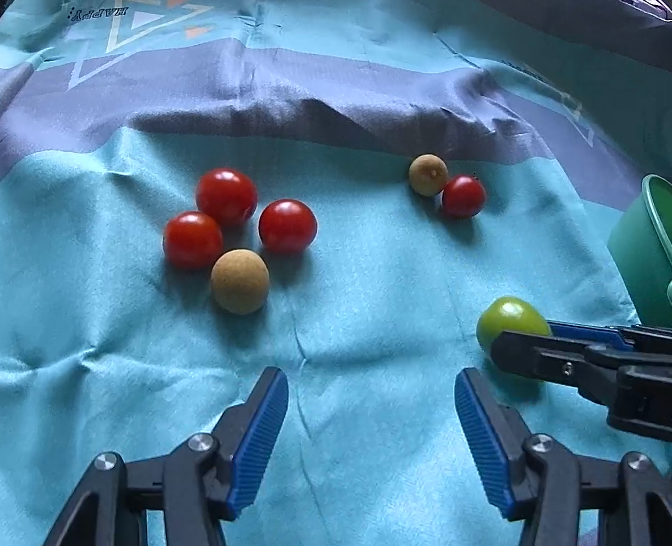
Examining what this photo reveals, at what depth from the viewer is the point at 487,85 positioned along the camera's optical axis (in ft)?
1.00

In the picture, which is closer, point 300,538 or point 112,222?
point 300,538

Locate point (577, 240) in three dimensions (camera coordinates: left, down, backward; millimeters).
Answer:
(-161, -24, -192)

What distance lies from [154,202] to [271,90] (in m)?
0.10

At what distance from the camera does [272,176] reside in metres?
0.19

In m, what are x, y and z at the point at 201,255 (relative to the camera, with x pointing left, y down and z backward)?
(0.059, -0.008, -0.145)

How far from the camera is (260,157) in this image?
0.603 feet

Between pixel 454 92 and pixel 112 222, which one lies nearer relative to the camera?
pixel 112 222

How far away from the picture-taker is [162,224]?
0.505ft

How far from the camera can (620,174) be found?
34.1cm

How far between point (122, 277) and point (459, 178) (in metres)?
0.19

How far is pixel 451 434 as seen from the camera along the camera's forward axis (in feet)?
0.45

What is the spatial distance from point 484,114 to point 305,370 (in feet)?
0.76

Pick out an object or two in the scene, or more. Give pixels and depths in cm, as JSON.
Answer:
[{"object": "green bowl", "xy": [658, 257], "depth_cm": 15.5}, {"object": "tan ball", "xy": [238, 280], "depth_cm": 14.0}, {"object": "red tomatoe", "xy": [463, 196], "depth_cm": 19.8}]

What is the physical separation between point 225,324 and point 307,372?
0.04 meters

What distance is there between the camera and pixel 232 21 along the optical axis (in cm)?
28.5

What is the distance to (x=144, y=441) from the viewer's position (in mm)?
100
